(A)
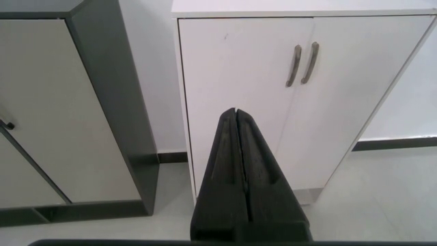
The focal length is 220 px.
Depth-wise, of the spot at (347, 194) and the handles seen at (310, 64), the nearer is the handles seen at (310, 64).
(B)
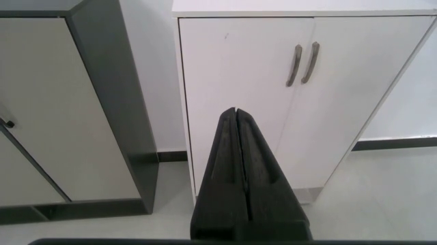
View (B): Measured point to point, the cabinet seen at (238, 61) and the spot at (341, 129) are 0.357 meters apart.
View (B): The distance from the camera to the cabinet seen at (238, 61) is 0.424 meters.
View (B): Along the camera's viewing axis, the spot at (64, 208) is 0.796 meters out.
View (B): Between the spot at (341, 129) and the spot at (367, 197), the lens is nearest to the spot at (341, 129).
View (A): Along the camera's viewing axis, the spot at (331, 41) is 0.412 meters out.
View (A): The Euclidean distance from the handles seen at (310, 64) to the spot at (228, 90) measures 0.168 meters.
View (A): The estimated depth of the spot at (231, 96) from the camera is 0.477 meters.
